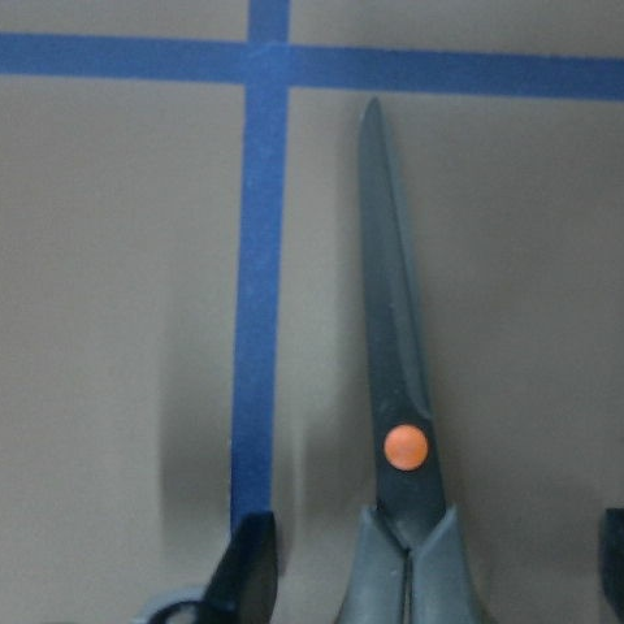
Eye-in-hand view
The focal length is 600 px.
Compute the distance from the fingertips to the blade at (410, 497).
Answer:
26 millimeters
